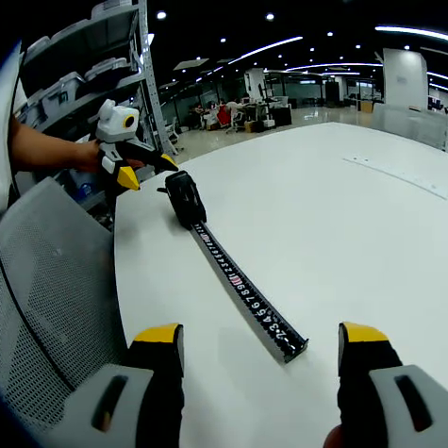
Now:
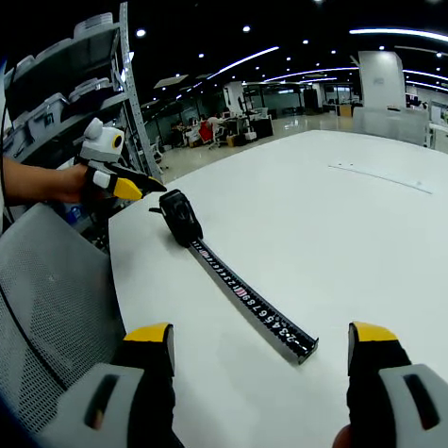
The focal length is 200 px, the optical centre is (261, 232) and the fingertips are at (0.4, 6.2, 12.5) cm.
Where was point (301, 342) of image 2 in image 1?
[290, 340]
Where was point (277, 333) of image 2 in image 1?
[267, 328]
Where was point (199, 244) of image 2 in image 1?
[201, 228]
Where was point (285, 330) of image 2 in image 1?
[275, 325]
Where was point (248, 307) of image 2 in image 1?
[241, 298]
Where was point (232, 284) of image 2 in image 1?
[228, 271]
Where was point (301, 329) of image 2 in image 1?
[292, 327]
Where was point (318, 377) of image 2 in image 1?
[308, 377]
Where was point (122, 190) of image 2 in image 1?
[122, 179]
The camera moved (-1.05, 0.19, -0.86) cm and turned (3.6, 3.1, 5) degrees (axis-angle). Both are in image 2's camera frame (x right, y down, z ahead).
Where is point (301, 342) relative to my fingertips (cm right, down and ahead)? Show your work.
Same point in image 1: (290, 340)
Lens distortion: too large to triangulate
Depth by eye ≈ 15.5 cm
Right of the camera ≈ 3.5 cm
Down from the camera ≈ 9.7 cm
From the fingertips = (right, down, depth) - fingertips = (3.5, 9.7, 15.5) - (0.4, 6.2, 12.5) = (3.1, 3.5, 3.0) cm
Would closing now pinch that exact spot? no
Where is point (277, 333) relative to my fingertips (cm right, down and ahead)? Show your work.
Same point in image 1: (267, 328)
Lens distortion: significant, but it mostly cancels in the depth
With the camera's turn undone = (267, 328) rotated by (-3.6, -3.1, -5) degrees = (265, 343)
Disparity in x = 265 - 277 = -12 px
Pixels from centre = 265 - 261 = 4 px
Depth = (focal length * move right - pixels from centre * move ahead) / disparity = (200 * (-1.05) - 4 * (-0.86)) / (-12) = (-210 - (-3.44)) / (-12) = -206.56 / (-12) = 17.2 cm
Right of the camera ≈ 1.5 cm
Down from the camera ≈ 9.6 cm
From the fingertips = (right, down, depth) - fingertips = (1.5, 9.6, 17.2) - (0.4, 6.2, 12.5) = (1.1, 3.4, 4.7) cm
Would closing now pinch that exact spot? no
